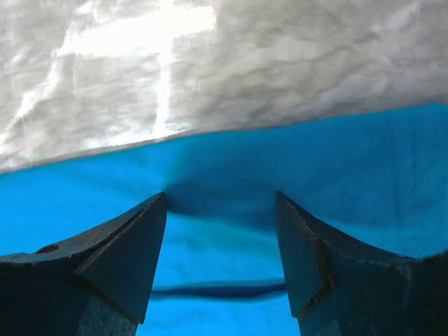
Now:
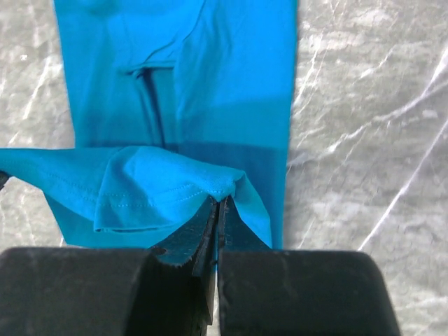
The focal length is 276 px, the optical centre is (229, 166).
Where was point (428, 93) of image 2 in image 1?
out of view
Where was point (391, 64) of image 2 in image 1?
out of view
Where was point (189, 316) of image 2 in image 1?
on the gripper
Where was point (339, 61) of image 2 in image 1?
out of view
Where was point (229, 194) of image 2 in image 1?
moved
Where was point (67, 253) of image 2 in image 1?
on the gripper
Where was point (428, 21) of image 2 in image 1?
out of view
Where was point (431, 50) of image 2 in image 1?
out of view
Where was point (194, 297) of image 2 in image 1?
on the gripper
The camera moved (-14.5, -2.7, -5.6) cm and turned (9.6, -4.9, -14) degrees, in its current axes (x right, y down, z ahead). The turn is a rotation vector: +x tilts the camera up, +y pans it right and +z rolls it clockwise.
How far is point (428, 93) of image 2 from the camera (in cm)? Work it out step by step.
In image 1: out of view, so can't triangulate
Depth ~ 18.2 cm
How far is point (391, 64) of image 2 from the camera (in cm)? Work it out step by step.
In image 1: out of view, so can't triangulate
Depth ~ 18.5 cm
